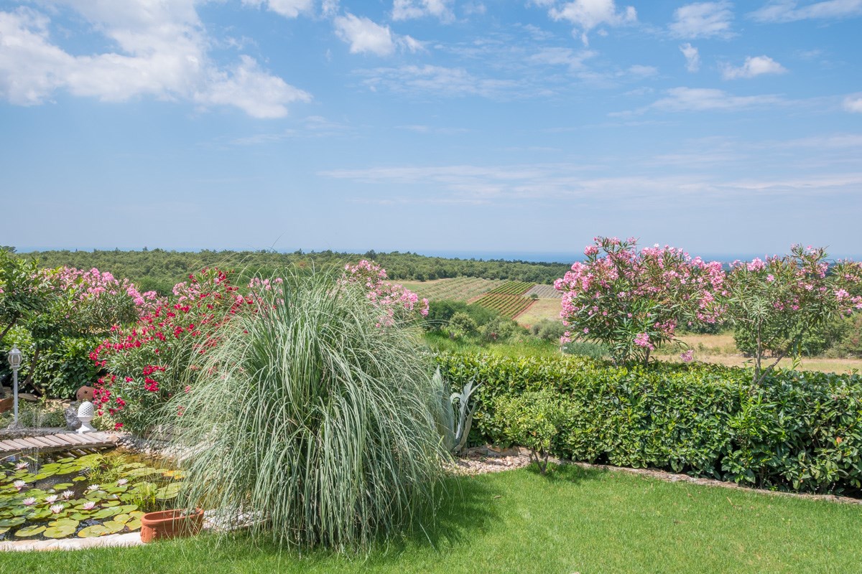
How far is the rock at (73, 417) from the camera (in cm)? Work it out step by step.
Endpoints: (66, 407), (76, 430)
Physical span ≈ 31.0 cm
Apparent span = √((76 - 66)² + (430 - 407)²) = 25 px
Focal length ≈ 490 px
Distance from the camera = focal length · physical span / apparent span = 490 · 31.0 / 25 = 607.6 cm
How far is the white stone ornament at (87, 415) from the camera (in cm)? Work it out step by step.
Endpoints: (84, 401), (87, 432)
Physical span ≈ 37.1 cm
Apparent span = √((87 - 84)² + (432 - 401)²) = 31 px
Distance from the camera = focal length · physical span / apparent span = 490 · 37.1 / 31 = 586.4 cm
